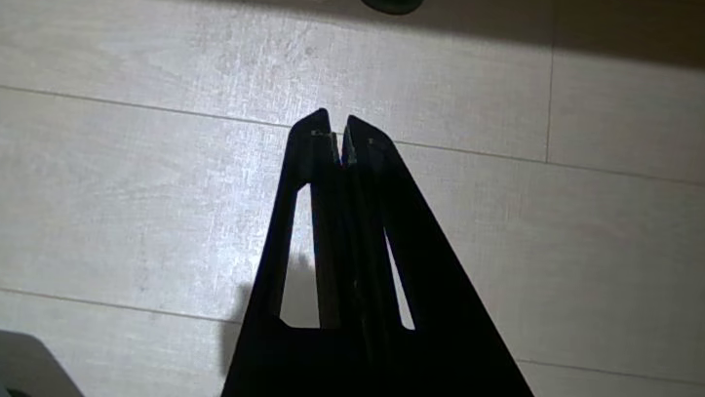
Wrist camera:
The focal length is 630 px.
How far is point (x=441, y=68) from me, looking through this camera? about 644 millimetres
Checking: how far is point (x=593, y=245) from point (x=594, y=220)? about 24 millimetres
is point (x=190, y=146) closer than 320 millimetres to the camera no
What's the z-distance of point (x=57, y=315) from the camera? about 570 millimetres
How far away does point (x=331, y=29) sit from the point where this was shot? about 634 millimetres
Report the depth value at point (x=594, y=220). about 645 millimetres
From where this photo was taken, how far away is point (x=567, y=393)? about 622 millimetres
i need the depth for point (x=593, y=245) about 642 millimetres
